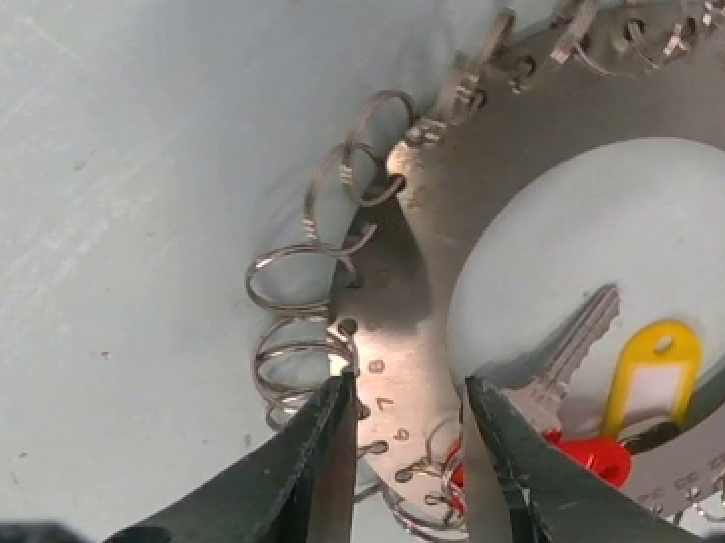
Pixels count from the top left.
[request] how much to nudge the hand left or right for the silver key @ 539,400
1. left 33mm
2. right 33mm
[reply] 2
[request] I need to center on the yellow tag @ 654,380. Shift left or right?
1. right
2. left
[reply] 1
[request] How far should I advance the hand so its fingertips are level with the silver key @ 539,400?
1. 63mm
2. 23mm
3. 38mm
[reply] 2
[request] Where along the depth axis is the yellow tag @ 654,380, counting from the camera?
1. 54mm
2. 393mm
3. 202mm
4. 104mm
[reply] 3
